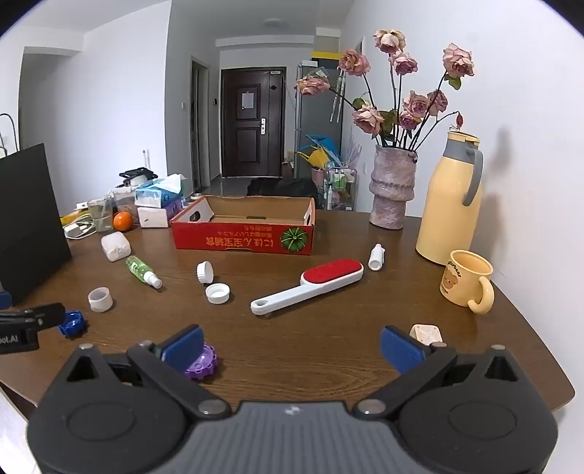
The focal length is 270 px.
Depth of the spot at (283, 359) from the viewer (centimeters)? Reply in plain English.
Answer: The distance between the lens and the spot at (283, 359) is 34.6 cm.
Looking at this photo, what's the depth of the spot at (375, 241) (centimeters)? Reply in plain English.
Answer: From the viewpoint of this photo, the spot at (375, 241) is 68.9 cm away.
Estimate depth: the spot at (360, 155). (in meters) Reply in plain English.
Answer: Seen from the camera, the spot at (360, 155) lies at a depth of 2.141 m.
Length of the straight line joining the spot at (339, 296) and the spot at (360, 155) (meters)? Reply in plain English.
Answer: The straight-line distance between the spot at (339, 296) and the spot at (360, 155) is 1.994 m.
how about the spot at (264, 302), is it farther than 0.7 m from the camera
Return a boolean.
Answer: False
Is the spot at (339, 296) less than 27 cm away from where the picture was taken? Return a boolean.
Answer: False
